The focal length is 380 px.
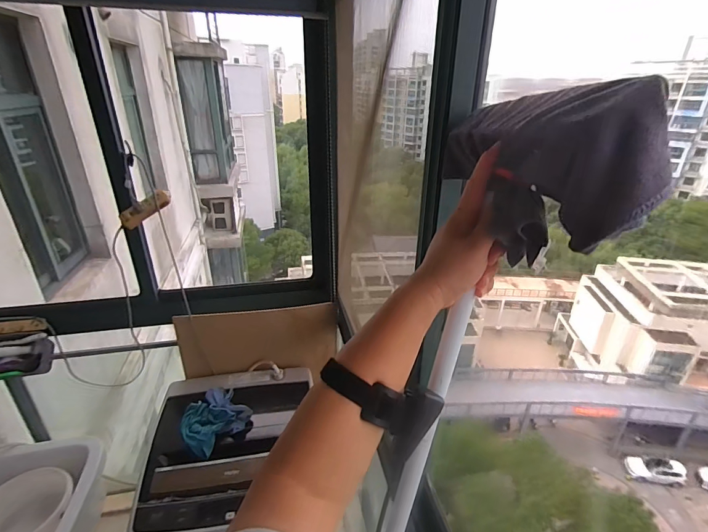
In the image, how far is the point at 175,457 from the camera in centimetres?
102.9

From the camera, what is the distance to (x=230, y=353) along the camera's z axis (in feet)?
4.264

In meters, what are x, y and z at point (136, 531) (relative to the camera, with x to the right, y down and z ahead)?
(-0.523, 0.638, 0.906)

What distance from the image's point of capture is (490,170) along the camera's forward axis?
0.348 m

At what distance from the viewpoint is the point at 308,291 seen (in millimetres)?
1416

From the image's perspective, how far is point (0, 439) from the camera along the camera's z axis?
1170mm

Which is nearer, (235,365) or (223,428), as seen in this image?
(223,428)

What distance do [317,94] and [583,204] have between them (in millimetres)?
1126

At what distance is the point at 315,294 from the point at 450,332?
1053mm

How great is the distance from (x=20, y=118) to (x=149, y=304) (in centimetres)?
143.1

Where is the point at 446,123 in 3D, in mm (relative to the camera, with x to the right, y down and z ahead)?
(112, -172, 456)

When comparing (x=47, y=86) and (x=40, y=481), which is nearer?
(x=40, y=481)

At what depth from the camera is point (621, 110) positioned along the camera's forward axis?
0.240 metres

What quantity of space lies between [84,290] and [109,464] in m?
0.901

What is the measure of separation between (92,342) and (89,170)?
117.1 centimetres

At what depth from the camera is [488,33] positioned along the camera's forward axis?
443 mm

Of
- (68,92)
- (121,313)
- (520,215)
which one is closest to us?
(520,215)

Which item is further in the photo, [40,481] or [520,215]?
[40,481]

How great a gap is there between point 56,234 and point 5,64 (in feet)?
2.722

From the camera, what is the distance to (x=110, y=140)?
3.659 feet

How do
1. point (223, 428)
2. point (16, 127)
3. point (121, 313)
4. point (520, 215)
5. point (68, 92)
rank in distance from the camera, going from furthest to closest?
point (68, 92) → point (16, 127) → point (121, 313) → point (223, 428) → point (520, 215)

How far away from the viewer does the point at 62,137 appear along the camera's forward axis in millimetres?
2131

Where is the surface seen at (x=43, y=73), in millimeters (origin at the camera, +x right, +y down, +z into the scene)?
(-1621, -1001, 1968)
